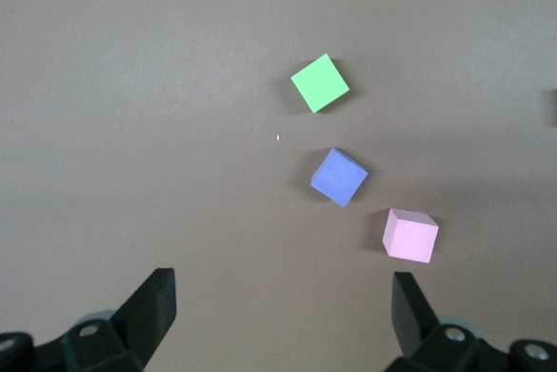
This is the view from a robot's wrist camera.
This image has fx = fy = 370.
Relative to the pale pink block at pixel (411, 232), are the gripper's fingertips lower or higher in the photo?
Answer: Lower.
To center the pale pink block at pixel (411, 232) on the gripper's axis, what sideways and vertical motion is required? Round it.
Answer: Right: 0.16 meters / down: 0.09 meters.
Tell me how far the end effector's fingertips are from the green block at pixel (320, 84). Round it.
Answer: Approximately 0.39 meters.
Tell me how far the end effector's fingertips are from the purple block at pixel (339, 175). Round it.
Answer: Approximately 0.38 meters.
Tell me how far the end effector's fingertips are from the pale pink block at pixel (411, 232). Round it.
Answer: Approximately 0.42 meters.
